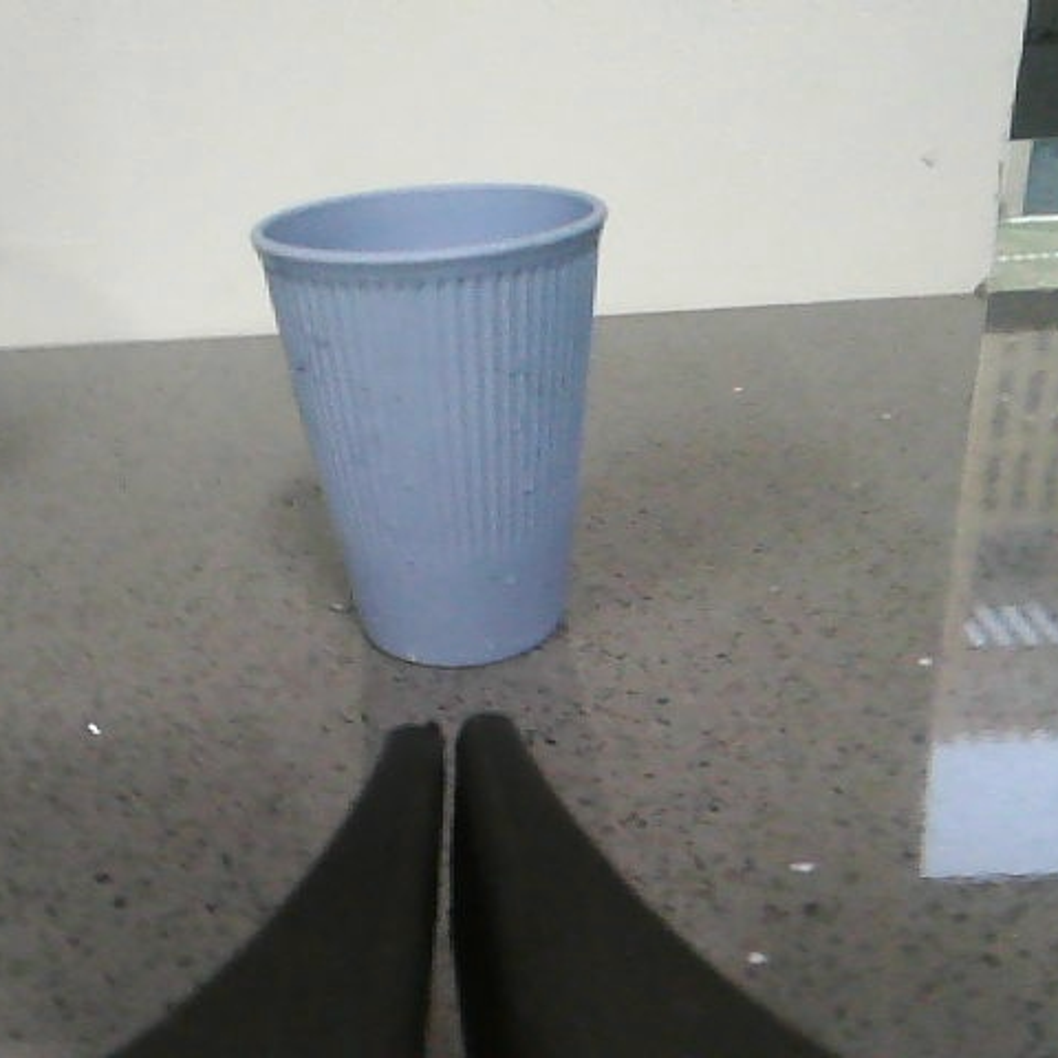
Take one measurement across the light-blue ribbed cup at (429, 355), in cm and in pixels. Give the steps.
Actual size ≈ 12.5 cm
Endpoints: (429, 188), (429, 664)
Size in pixels = 664 - 188 = 476 px
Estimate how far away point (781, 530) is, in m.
0.329
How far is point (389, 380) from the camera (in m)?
0.230
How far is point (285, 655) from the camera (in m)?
0.284
